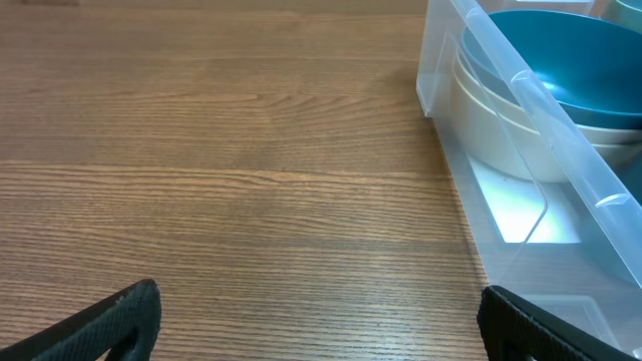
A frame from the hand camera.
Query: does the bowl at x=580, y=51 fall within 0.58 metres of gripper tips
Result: yes
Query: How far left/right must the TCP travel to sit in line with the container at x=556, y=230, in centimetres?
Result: right: 18.8 centimetres
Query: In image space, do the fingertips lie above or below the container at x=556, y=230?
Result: below
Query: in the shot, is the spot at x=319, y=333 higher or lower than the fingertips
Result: lower
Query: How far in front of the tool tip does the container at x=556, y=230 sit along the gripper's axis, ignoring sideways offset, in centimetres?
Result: 14.5 centimetres
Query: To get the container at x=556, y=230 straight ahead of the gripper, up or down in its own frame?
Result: down
